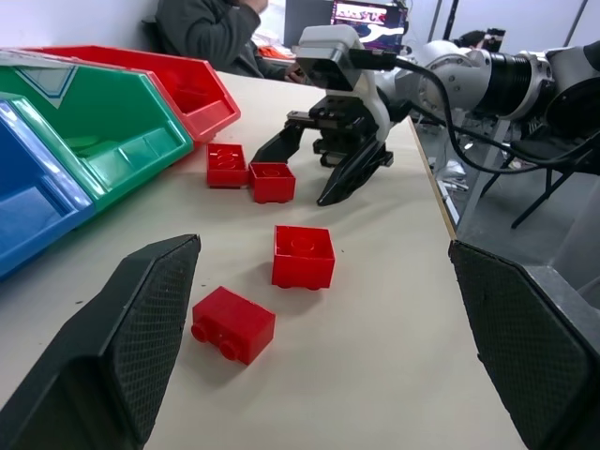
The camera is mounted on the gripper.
**The red block at (230,322) or the green bin at (115,159): which one is farther away from the camera?**
I'd go with the green bin.

**Estimate the actual length of the red block at (230,322).**
Around 1.4 inches long.

**Is the width of the red block at (230,322) above 0.5 inches? (yes/no)**
Yes.

**Tell me the distance from the viewpoint to the square block at (272,178).**
The square block at (272,178) sits about 11.1 inches away.

